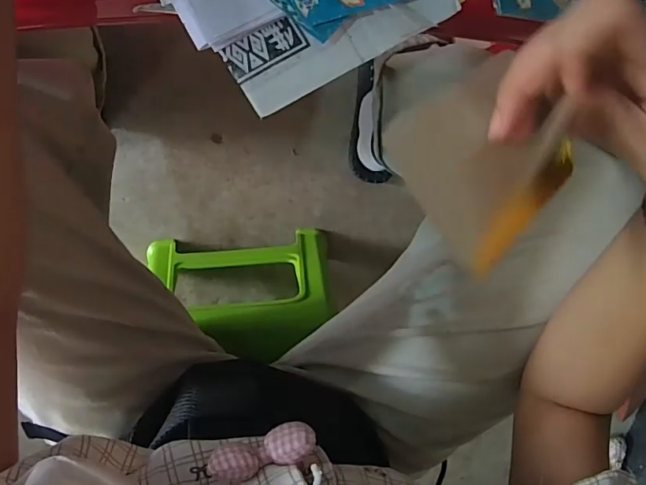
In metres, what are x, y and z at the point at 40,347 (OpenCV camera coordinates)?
(-0.187, 0.073, 0.282)

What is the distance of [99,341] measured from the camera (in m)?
0.311

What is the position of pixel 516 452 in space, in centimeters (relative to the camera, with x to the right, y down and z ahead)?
(15.3, 15.0, 31.9)

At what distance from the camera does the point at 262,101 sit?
0.732 feet

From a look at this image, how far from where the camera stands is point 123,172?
2.310 feet

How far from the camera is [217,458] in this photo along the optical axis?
0.213m

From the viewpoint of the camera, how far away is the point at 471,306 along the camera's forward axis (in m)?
0.360

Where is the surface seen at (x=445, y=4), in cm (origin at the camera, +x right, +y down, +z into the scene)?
(6.9, -11.9, 22.4)

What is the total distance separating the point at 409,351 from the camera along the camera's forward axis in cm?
38.8

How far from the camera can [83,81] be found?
0.315 metres

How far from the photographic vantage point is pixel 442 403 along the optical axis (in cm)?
38.4

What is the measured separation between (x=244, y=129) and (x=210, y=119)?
5.3cm

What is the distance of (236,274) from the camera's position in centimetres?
79.3
